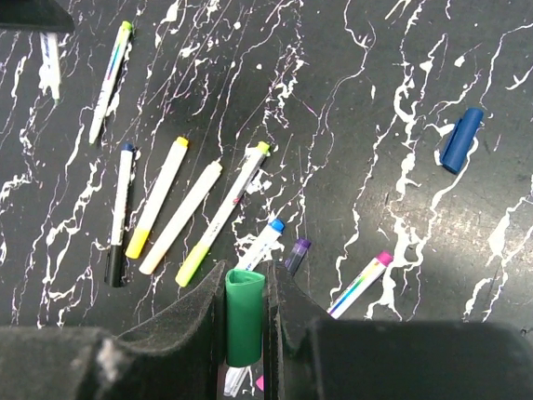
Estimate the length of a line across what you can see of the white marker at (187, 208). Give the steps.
Real size ≈ 12.3 cm
Edge pixels: (142, 273), (218, 164)
Size in pixels = √((218 − 142)² + (273 − 164)²) = 133 px
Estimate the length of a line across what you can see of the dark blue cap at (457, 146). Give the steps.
Real size ≈ 4.3 cm
Edge pixels: (448, 169), (474, 108)
Size in pixels = √((474 − 448)² + (169 − 108)²) = 66 px
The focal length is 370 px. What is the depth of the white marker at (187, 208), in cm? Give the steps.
Depth = focal length × real size / size in pixels = 370 × 12.3 / 133 = 34.2 cm
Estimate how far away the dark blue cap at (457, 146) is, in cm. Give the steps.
Depth = focal length × real size / size in pixels = 370 × 4.3 / 66 = 24.1 cm
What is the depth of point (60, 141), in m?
0.410
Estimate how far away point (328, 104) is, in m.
0.284
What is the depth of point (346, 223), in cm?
27.2
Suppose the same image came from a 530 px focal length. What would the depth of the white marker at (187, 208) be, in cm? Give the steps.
Depth = focal length × real size / size in pixels = 530 × 12.3 / 133 = 49.0 cm
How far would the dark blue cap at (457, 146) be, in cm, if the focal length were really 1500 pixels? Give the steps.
Depth = focal length × real size / size in pixels = 1500 × 4.3 / 66 = 97.7 cm
